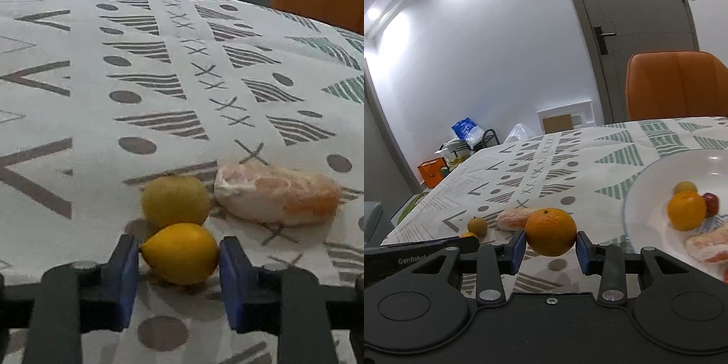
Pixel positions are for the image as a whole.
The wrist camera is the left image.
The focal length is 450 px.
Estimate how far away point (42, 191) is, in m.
0.177
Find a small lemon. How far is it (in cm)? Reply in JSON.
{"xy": [180, 252], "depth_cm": 15.3}
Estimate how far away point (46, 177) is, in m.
0.182
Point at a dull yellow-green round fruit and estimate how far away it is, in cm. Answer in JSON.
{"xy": [174, 201], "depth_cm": 17.4}
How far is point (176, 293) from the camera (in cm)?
16.1
